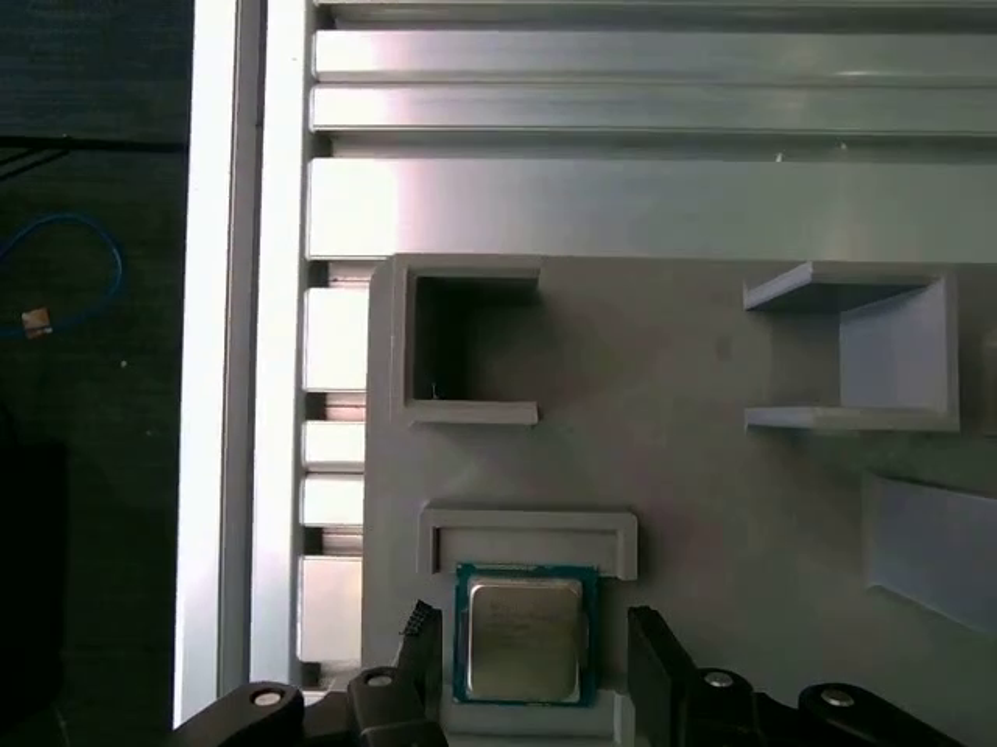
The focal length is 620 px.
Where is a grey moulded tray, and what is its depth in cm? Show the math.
Location: (894, 361)
Edges: (851, 263), (851, 430)
Apparent size = 430 − 263 = 167 px
Actual size ≈ 3.8 cm
Distance from the camera = focal length × actual size ÷ apparent size = 620 × 3.8 ÷ 167 = 14.1 cm
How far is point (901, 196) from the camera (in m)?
0.182
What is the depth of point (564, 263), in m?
0.178
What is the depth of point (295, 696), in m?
0.097
